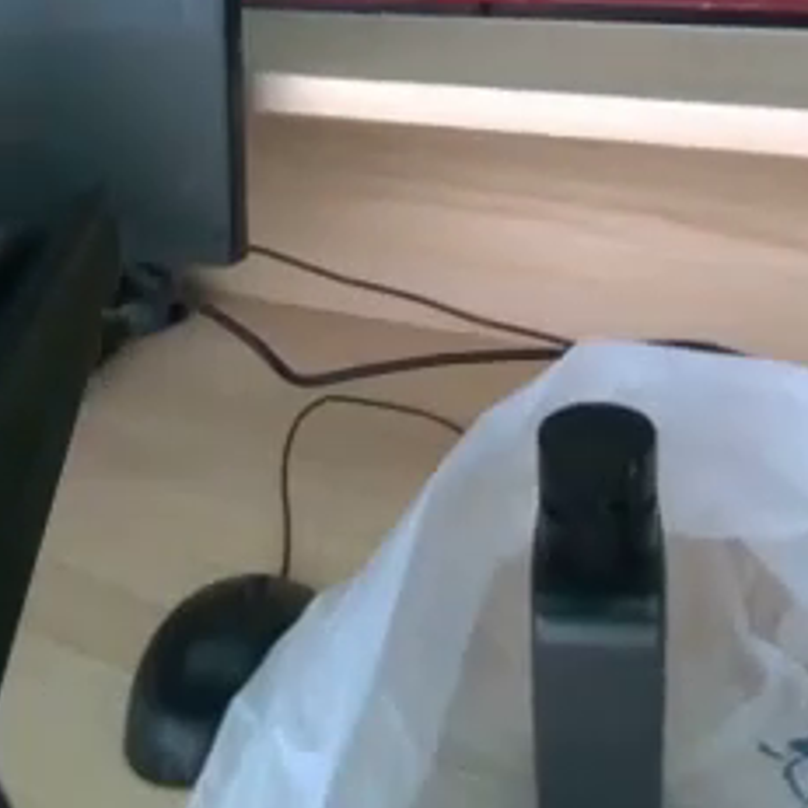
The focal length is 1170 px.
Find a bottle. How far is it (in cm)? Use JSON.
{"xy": [596, 631], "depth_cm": 29.3}
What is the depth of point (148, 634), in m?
0.44
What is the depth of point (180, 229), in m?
0.51
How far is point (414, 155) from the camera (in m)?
0.62
